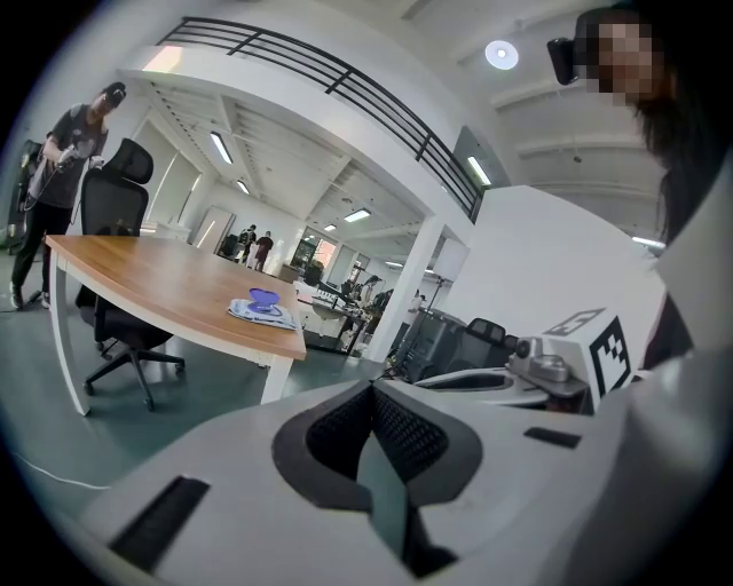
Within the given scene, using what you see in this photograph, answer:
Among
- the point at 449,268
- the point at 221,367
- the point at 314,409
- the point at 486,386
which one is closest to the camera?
the point at 314,409

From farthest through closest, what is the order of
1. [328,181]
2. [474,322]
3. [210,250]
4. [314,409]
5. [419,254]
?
[210,250], [328,181], [419,254], [474,322], [314,409]

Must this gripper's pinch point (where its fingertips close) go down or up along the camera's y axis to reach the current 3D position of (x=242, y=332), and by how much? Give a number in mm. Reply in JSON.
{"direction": "down", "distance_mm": 43}

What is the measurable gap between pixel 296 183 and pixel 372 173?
212.4cm

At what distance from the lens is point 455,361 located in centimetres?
139.5

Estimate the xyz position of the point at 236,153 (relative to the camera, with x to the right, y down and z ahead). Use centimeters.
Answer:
(-280.3, -295.5, 249.6)

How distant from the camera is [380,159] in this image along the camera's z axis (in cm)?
174.9

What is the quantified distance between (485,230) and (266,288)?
3244 mm

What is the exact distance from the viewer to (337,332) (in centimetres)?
271.4

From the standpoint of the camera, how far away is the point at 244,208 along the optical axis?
14.420 feet

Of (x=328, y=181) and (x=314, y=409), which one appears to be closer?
(x=314, y=409)

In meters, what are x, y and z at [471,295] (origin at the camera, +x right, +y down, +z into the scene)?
(1.556, 0.032, 2.430)

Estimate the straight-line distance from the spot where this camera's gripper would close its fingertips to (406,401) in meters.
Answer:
0.03

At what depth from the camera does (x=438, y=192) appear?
2.24 metres

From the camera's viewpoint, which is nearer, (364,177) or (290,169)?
(364,177)

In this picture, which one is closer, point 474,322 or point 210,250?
point 474,322

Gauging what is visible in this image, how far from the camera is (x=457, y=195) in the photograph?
264.7cm

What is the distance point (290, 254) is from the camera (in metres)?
5.13

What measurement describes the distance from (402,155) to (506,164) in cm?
259.3

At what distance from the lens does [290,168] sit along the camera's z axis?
284.9cm

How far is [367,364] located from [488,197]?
144.76 inches

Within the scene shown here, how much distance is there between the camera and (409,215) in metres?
3.23

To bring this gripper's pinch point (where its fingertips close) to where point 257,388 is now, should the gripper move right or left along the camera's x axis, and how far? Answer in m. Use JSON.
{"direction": "left", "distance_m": 0.814}

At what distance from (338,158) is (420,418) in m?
3.06

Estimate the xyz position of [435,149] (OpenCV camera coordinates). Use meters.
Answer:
(1.066, -2.337, 2.210)

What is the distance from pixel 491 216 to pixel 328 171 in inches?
116.92

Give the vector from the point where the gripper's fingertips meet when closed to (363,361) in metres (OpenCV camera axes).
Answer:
(-0.095, 0.921, 2.290)
